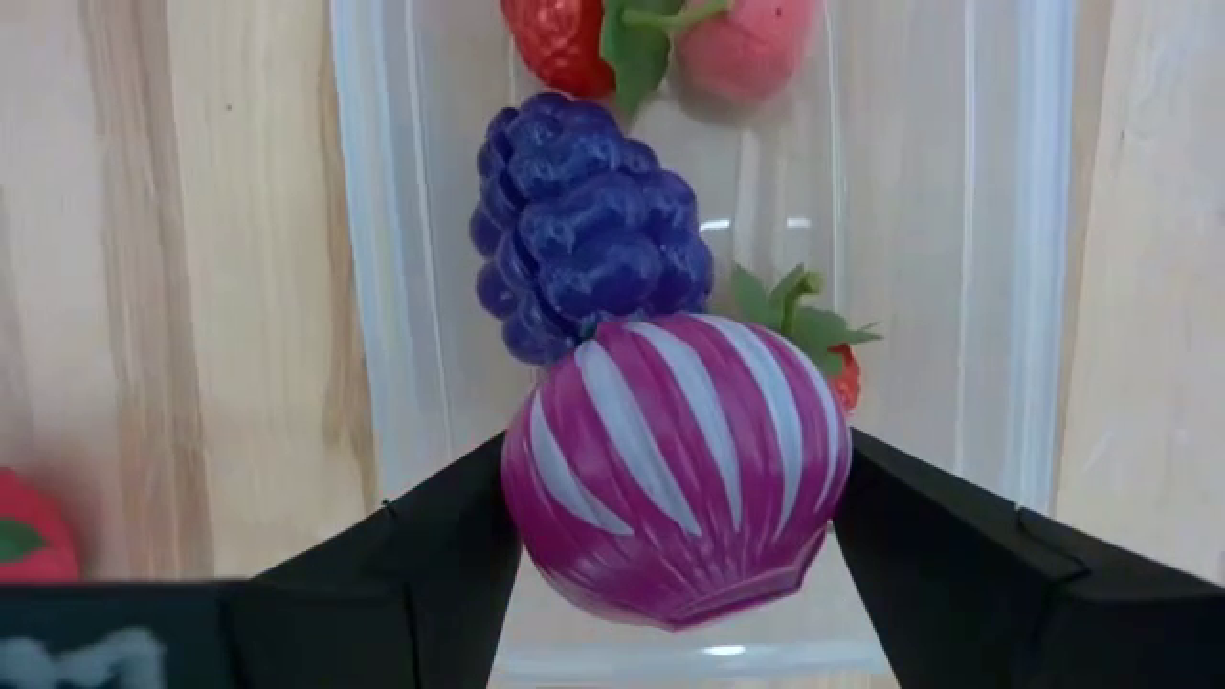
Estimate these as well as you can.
<question>For the magenta striped fruit at (678, 448) and the red strawberry at (559, 60) to be equally far from the camera by moving only the red strawberry at (559, 60), should the red strawberry at (559, 60) go toward the camera or away from the camera? Answer in JSON.</question>
<answer>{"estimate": "toward the camera"}</answer>
<question>If the magenta striped fruit at (678, 448) were picked up and set down right beside the red strawberry at (559, 60), would it have moved mostly away from the camera or toward the camera? Answer in JSON.</question>
<answer>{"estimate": "away from the camera"}</answer>
<question>Pulling a blind down over this picture from the top, which disappears first: the magenta striped fruit at (678, 448) or the red strawberry at (559, 60)? Answer in JSON.</question>
<answer>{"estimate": "the red strawberry"}</answer>
